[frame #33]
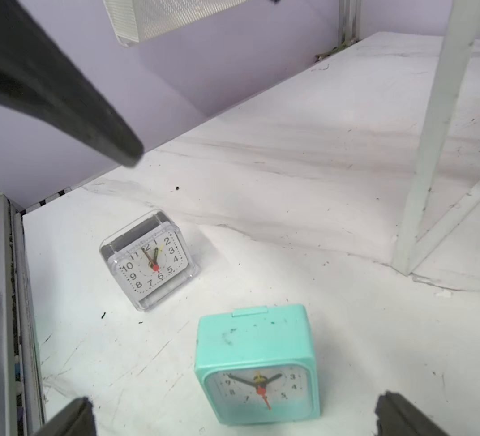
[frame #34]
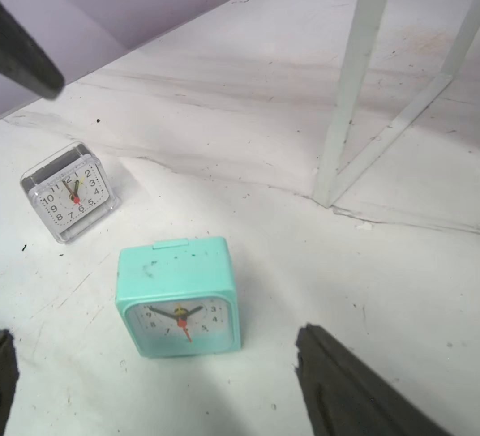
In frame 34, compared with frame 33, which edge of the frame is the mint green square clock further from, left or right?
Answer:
Right.
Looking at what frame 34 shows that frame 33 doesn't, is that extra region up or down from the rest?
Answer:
Down.
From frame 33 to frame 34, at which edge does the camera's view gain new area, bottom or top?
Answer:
Bottom.
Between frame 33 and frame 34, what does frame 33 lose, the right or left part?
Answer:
Right.
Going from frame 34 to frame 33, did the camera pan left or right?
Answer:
Left.
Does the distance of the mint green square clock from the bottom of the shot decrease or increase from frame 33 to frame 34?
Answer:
Increase.
